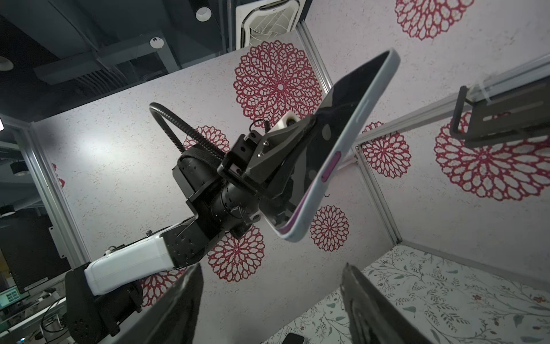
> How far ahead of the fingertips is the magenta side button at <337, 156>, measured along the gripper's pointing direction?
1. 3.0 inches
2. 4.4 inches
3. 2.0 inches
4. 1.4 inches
3
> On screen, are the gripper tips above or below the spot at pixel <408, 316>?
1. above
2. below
1
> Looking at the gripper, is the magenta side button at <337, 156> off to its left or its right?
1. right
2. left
1
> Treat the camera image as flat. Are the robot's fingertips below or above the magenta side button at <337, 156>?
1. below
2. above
1
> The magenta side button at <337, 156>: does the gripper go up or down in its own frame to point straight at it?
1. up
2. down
1
